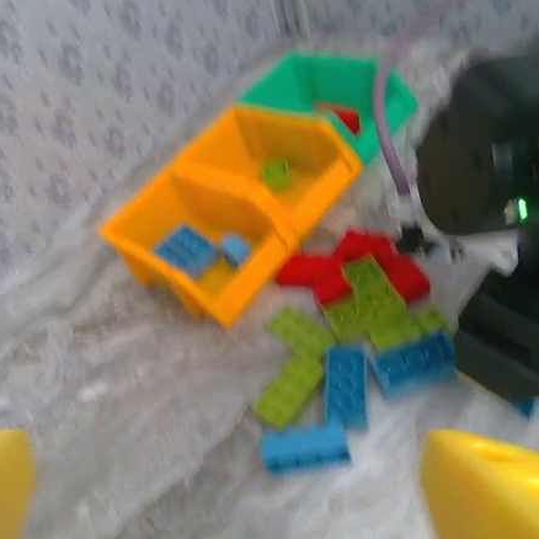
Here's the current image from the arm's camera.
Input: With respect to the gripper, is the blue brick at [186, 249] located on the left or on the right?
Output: Left, judging by the image.
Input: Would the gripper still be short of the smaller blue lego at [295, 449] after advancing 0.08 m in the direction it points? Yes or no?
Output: Yes.
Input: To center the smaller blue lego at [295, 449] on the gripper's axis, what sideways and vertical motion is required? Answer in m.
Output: It's 0.053 m to the right and 0.197 m down.
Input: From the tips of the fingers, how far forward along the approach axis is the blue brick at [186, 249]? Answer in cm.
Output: 42.6 cm or so.
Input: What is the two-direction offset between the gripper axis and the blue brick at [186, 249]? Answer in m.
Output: The alignment correction needed for the blue brick at [186, 249] in the end effector's frame is 0.042 m to the left and 0.133 m down.
